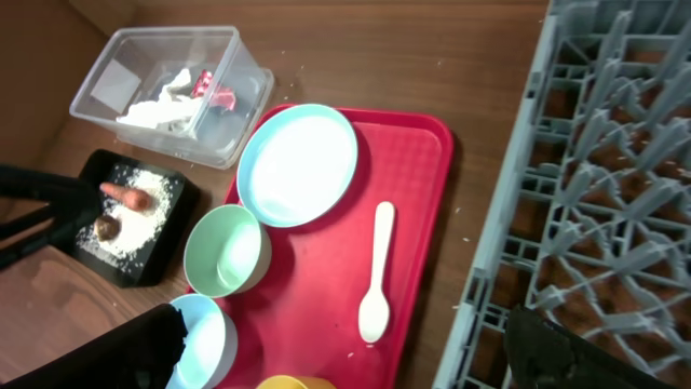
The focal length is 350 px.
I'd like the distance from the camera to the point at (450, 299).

about 0.366 metres

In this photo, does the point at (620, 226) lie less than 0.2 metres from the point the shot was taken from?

no

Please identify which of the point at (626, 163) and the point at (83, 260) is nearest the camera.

the point at (626, 163)

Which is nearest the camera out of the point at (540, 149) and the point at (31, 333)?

the point at (540, 149)

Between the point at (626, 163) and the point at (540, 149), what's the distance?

about 0.077 metres

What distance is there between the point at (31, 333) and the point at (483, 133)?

about 0.769 metres

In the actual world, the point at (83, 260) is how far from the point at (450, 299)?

about 0.587 metres

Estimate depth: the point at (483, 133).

about 0.418 metres

